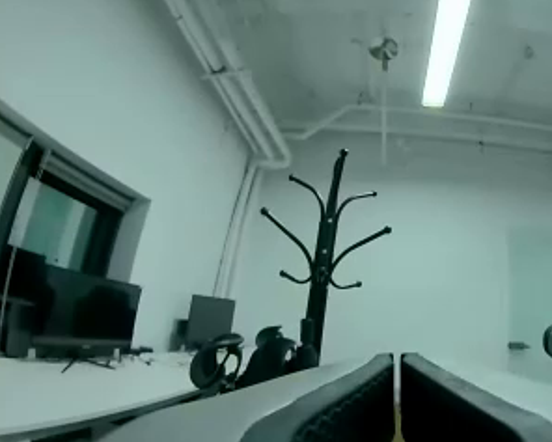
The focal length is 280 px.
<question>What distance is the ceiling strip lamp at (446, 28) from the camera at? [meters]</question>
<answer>Approximately 1.32 metres.</answer>
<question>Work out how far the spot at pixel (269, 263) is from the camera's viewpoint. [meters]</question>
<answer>Approximately 3.35 metres.</answer>
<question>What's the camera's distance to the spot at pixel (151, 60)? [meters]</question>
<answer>Approximately 1.97 metres.</answer>
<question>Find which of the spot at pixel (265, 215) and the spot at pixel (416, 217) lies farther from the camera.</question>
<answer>The spot at pixel (416, 217).</answer>
